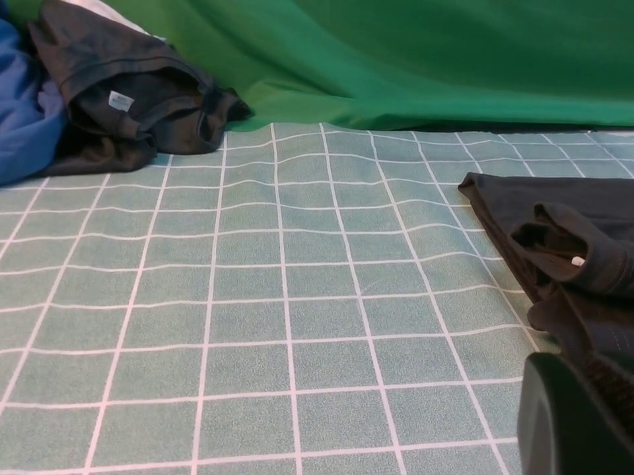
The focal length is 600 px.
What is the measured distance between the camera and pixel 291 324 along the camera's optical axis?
1.170 ft

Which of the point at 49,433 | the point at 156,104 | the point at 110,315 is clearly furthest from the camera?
the point at 156,104

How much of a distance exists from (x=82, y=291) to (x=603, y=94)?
0.561 meters

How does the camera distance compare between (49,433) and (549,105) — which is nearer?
(49,433)

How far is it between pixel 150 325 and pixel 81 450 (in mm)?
88

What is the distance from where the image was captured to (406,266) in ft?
1.343

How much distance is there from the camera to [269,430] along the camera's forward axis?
290mm

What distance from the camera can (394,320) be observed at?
36.2 centimetres

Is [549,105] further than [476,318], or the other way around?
[549,105]

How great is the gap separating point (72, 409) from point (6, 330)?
7.9cm

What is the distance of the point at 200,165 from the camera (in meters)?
0.535

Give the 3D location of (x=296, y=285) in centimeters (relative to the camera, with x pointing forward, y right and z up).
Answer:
(39.0, -1.4, -3.1)

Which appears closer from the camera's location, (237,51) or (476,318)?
(476,318)

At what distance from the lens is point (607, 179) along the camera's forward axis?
0.515 metres

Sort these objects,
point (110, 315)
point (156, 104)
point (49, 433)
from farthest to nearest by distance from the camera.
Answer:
point (156, 104)
point (110, 315)
point (49, 433)

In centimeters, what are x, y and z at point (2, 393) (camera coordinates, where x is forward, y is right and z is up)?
(30.8, -15.7, -7.8)

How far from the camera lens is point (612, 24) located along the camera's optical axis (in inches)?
23.70

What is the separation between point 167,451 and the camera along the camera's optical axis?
0.279m

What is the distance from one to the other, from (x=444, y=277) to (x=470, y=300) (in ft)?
0.090

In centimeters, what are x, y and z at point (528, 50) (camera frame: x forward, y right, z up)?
(61.1, 21.9, 19.4)

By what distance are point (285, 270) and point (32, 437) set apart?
0.178 m

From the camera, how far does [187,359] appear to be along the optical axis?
33.0cm

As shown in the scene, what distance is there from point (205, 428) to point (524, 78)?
507mm
